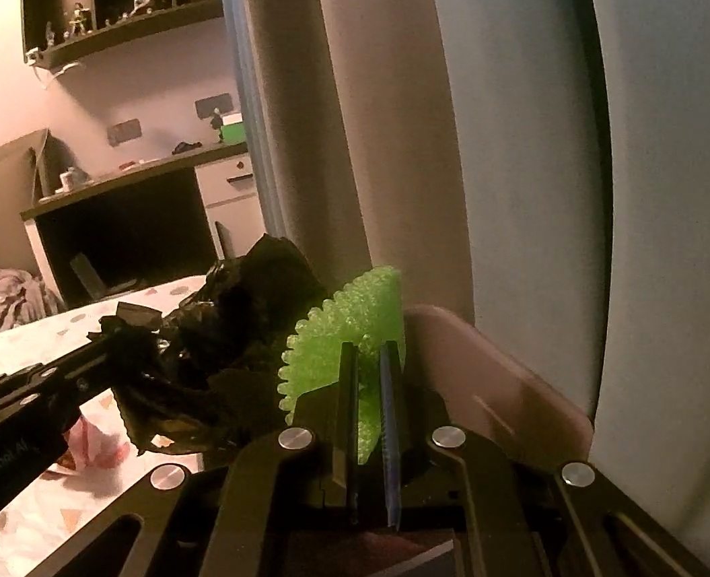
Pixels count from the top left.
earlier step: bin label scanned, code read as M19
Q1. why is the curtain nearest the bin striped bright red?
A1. It isn't, it's plain beige and grey

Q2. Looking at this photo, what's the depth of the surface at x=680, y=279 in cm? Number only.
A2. 11.2

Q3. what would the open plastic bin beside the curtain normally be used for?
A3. holding trash or other items

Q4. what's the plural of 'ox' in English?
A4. oxen

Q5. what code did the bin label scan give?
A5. M19

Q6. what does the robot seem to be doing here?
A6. putting a green bumpy item in a bin

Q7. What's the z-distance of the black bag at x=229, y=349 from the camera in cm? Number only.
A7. 20.1

